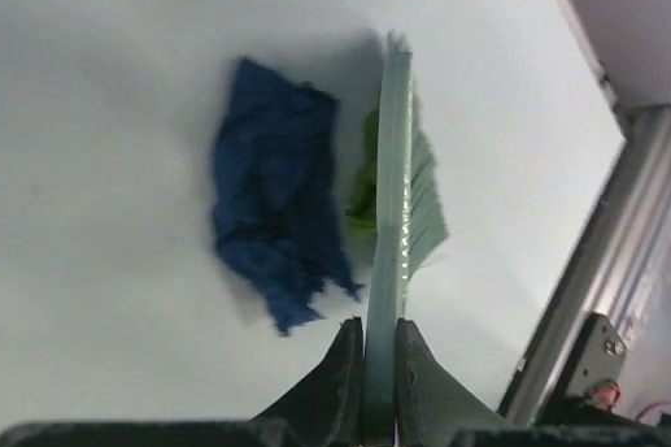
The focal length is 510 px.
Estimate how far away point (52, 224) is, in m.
0.173
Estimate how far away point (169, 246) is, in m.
0.199
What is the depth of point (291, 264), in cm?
22.3
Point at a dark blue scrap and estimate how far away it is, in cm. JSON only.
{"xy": [275, 218], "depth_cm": 21.6}
